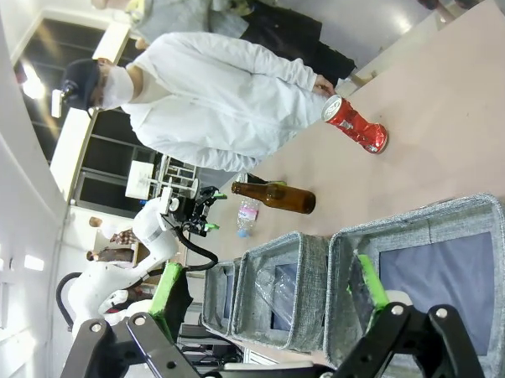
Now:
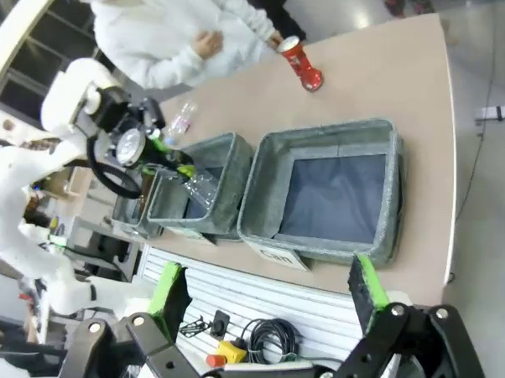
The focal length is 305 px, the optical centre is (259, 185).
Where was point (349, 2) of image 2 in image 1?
[382, 7]
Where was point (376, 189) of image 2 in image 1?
[485, 281]
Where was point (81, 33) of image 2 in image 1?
hidden
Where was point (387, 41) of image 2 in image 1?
[447, 59]
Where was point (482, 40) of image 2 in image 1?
out of view
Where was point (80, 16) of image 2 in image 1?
hidden
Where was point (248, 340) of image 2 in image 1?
out of view
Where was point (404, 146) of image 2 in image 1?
out of view
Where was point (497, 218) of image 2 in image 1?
out of view
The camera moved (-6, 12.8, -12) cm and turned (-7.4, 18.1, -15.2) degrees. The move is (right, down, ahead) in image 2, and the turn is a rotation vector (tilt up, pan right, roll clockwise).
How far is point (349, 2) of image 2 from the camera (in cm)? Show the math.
Same point in image 1: (382, 7)
Lens distortion: too large to triangulate
Depth by eye ≈ 201.9 cm
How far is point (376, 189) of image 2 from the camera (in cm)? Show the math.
Same point in image 1: (485, 281)
Lens distortion: too large to triangulate
Depth by eye ≈ 49.4 cm
